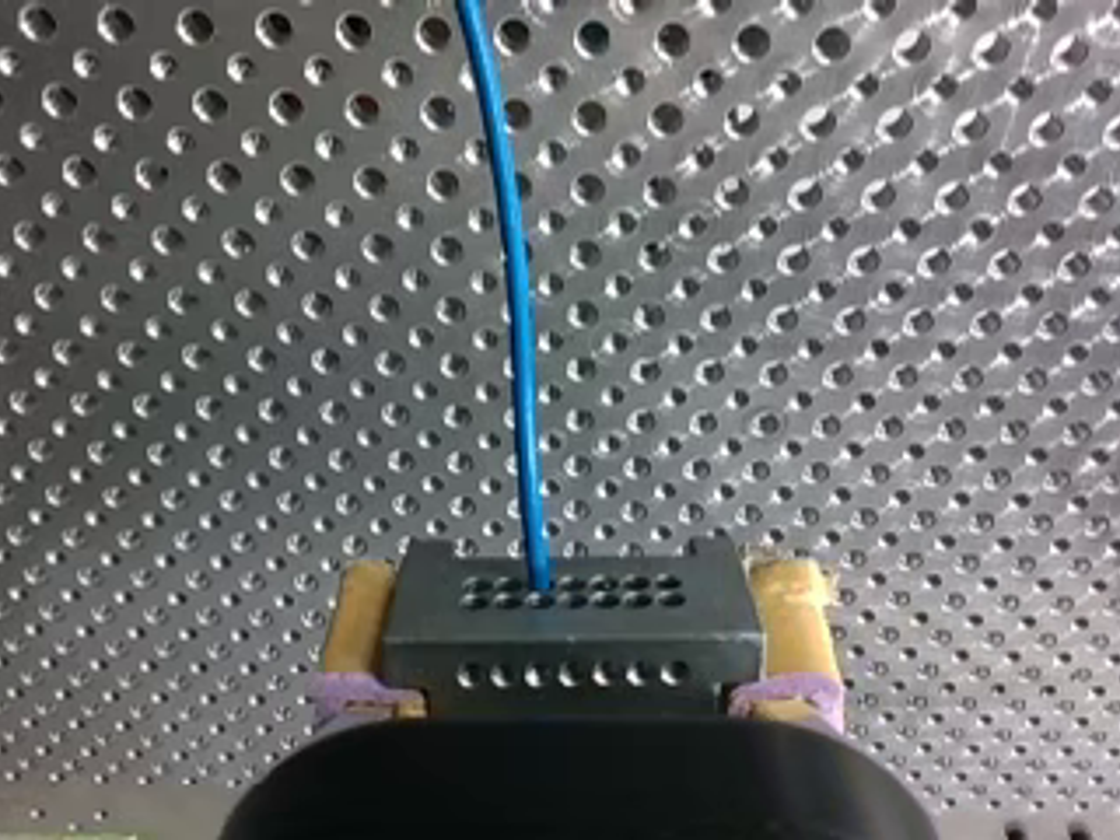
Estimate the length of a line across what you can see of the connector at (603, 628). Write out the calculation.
Physical size ~ 4.0 cm
Edge pixels: (383, 628), (757, 628)
Size in pixels = 757 - 383 = 374 px
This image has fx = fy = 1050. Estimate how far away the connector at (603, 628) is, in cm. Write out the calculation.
Depth = focal length * physical size / size in pixels = 1050 * 4.0 / 374 = 11.2 cm
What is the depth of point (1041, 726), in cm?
43.6
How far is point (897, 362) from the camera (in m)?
0.33
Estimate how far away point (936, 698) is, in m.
0.43
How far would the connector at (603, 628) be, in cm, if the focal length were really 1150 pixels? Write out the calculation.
Depth = focal length * physical size / size in pixels = 1150 * 4.0 / 374 = 12.3 cm
